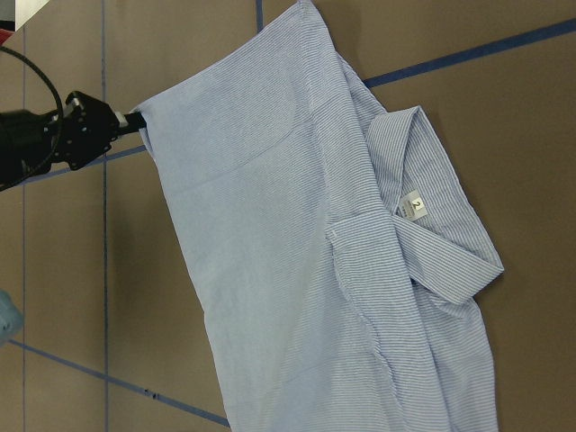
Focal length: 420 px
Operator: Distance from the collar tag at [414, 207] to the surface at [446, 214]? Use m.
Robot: approximately 0.029 m
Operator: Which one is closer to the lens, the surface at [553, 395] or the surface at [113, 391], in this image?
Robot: the surface at [553, 395]
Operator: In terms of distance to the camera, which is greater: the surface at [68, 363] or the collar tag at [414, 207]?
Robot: the surface at [68, 363]
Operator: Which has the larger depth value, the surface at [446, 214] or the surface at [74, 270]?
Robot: the surface at [74, 270]
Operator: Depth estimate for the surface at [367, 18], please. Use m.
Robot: approximately 0.426 m
